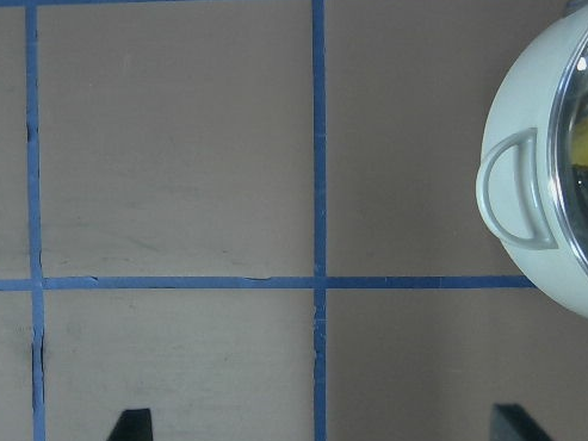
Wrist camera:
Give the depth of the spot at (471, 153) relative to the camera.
~44.9cm
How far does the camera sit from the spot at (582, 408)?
~45.6cm
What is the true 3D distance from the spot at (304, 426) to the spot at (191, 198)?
~21.2cm
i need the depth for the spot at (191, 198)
~45.5cm
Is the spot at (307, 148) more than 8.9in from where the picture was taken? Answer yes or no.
yes
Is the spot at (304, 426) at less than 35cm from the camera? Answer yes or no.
no
